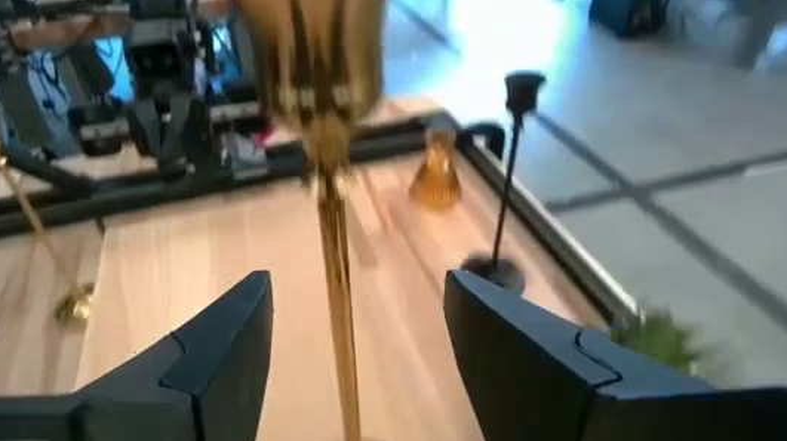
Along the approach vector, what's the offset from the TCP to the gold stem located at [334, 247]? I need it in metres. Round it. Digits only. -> 0.01
